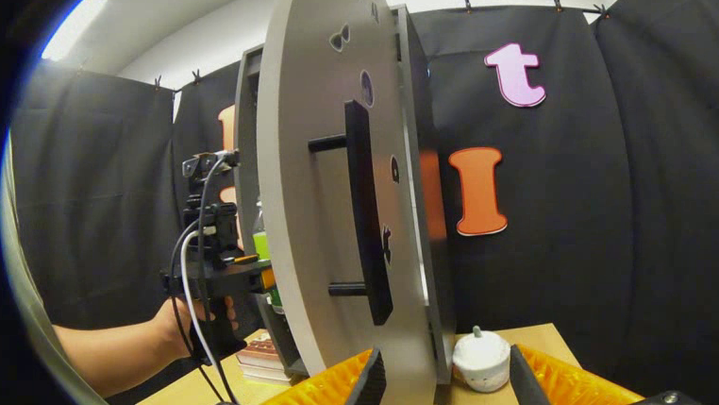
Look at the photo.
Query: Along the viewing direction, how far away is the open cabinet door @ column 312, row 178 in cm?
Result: 15.4 centimetres or so.
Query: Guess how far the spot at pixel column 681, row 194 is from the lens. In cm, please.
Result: Depth: 38.5 centimetres.
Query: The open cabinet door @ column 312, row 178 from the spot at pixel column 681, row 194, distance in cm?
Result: My estimate is 76.9 centimetres.
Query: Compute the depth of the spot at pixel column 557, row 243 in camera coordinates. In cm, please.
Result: I'd estimate 62.9 centimetres.
